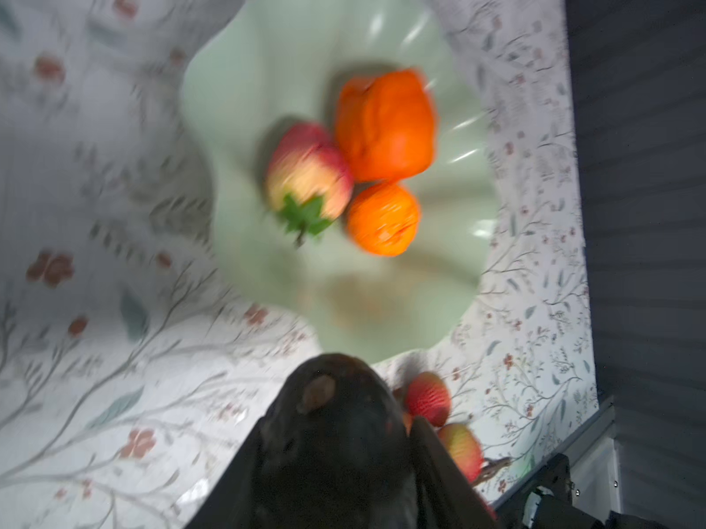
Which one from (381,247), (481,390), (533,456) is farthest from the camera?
(533,456)

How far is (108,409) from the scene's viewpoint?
0.488 feet

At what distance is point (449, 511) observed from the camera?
6.3 centimetres

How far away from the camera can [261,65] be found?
15.9cm

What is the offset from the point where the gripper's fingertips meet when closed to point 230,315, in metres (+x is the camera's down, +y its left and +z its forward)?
(-0.020, 0.073, 0.092)

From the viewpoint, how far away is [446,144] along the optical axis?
25.1cm

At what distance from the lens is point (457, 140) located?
24.7 cm

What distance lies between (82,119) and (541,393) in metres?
0.522

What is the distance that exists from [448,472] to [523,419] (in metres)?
0.384

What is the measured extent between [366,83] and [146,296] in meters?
0.180

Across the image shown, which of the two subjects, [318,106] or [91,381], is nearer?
[91,381]

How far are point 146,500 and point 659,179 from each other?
72.4 centimetres

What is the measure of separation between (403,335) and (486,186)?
139 mm

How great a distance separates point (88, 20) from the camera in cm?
15.1

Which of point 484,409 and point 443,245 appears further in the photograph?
point 484,409

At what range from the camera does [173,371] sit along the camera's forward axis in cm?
16.6

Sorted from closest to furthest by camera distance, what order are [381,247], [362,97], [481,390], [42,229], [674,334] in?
1. [42,229]
2. [362,97]
3. [381,247]
4. [481,390]
5. [674,334]

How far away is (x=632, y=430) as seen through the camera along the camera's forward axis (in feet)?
1.747

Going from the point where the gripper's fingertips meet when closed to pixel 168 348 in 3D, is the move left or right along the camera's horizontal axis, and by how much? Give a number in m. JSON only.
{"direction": "left", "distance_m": 0.101}

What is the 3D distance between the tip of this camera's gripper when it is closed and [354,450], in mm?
27

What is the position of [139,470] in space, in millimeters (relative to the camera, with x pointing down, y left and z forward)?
(104, 115, 155)

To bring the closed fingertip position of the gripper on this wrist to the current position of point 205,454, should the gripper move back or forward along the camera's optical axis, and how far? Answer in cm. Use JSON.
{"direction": "forward", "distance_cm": 8.0}

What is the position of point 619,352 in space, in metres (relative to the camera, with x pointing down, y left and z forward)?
(0.145, -0.466, 0.541)

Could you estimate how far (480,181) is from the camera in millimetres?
253

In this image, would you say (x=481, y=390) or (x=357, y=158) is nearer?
(x=357, y=158)

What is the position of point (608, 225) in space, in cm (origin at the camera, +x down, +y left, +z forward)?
(-6.4, -44.9, 54.3)

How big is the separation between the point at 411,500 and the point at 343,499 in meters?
0.020
